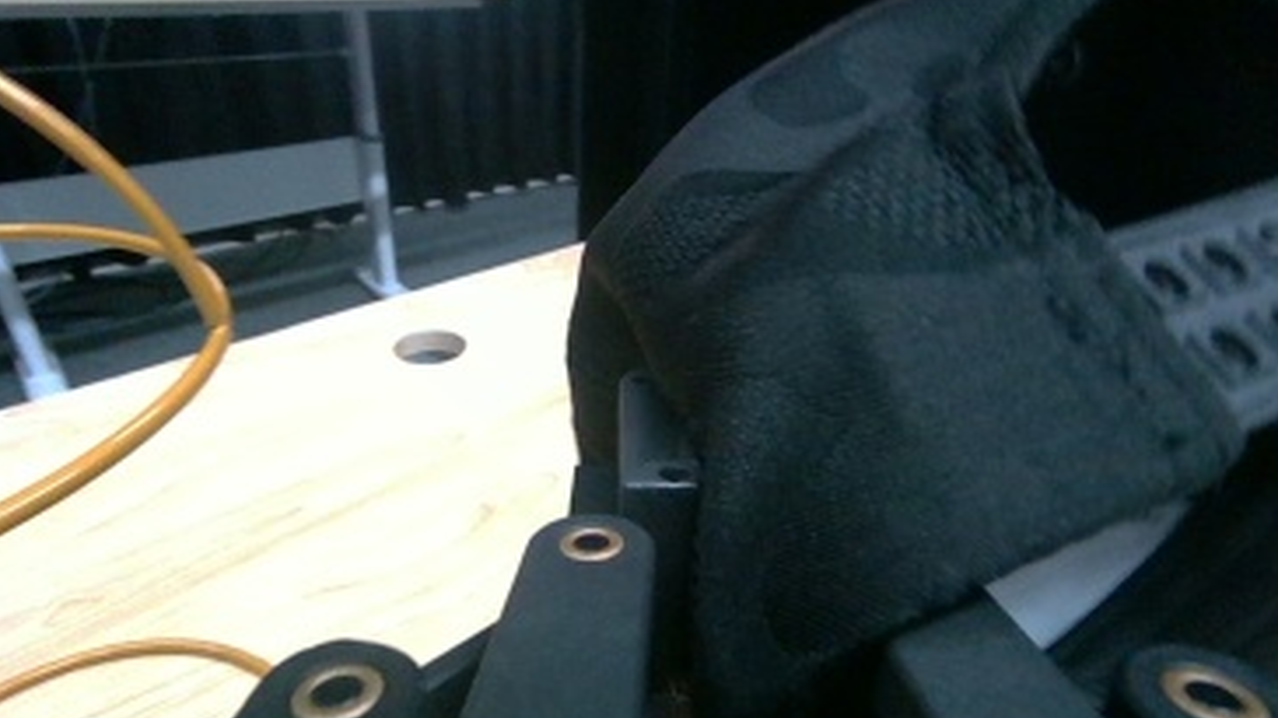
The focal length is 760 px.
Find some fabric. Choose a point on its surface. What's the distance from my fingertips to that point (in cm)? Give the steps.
Where the fingertips would meet: at (688, 450), depth ≈ 11.4 cm
Fabric: at (877, 309), depth ≈ 7.5 cm
Ahead = object depth − fingertip depth = 7.5 − 11.4 = -3.9 cm
Right of the fingertips ≈ 1.5 cm
Down from the fingertips ≈ -1.6 cm
Straight-line distance = √(ahead² + right² + down²) = √((-3.9)² + 1.5² + (-1.6)²) = 4.5 cm
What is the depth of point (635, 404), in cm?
9.7
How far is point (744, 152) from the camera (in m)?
0.088
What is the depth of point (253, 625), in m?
0.326
